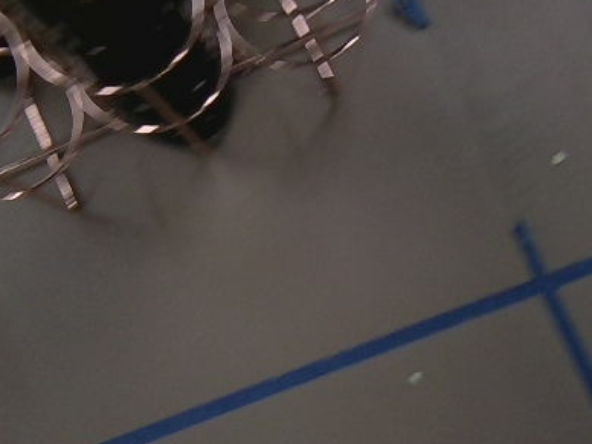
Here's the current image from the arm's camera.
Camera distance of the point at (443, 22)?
44.9 centimeters
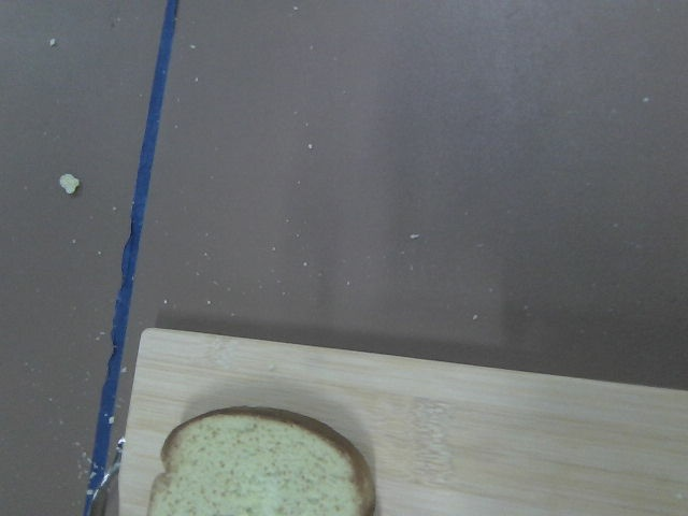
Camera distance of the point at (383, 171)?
27.3 centimeters
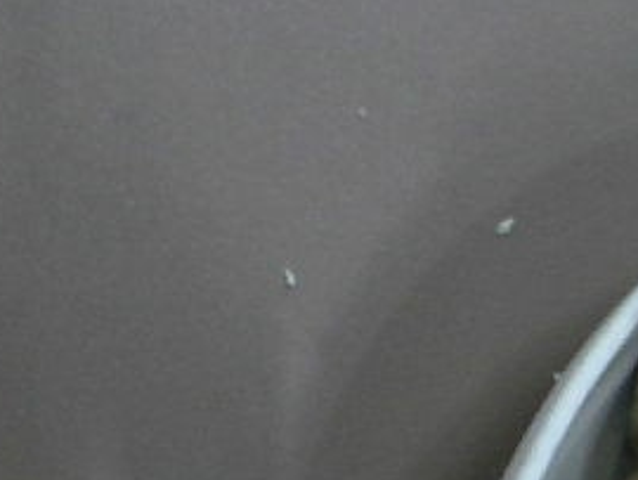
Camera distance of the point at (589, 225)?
19.3 centimeters
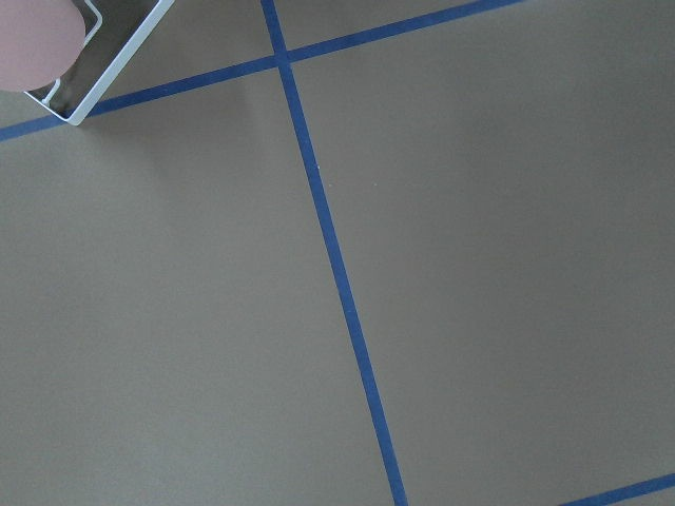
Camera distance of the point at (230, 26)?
38.8 centimeters
